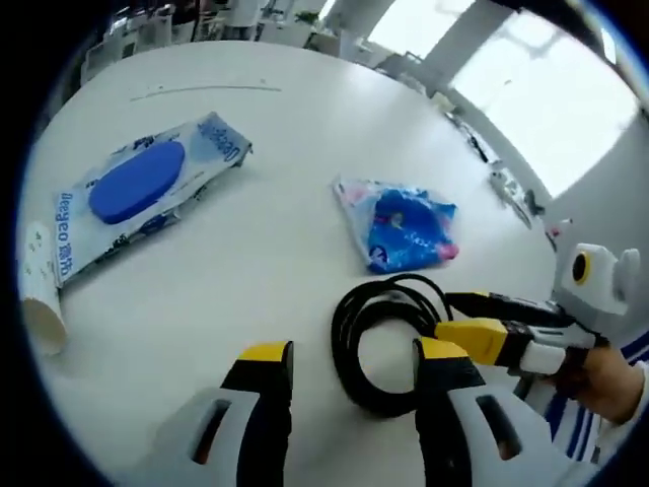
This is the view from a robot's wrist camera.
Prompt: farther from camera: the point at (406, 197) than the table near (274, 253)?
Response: yes

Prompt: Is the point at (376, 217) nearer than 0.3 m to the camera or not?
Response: yes

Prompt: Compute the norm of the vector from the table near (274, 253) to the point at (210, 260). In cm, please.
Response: roughly 4.8 cm

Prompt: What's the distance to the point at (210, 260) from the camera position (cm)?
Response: About 12.7 cm from the camera.

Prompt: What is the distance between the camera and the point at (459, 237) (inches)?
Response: Its depth is about 10.8 in.

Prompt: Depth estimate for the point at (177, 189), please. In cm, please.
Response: 12.7 cm from the camera.

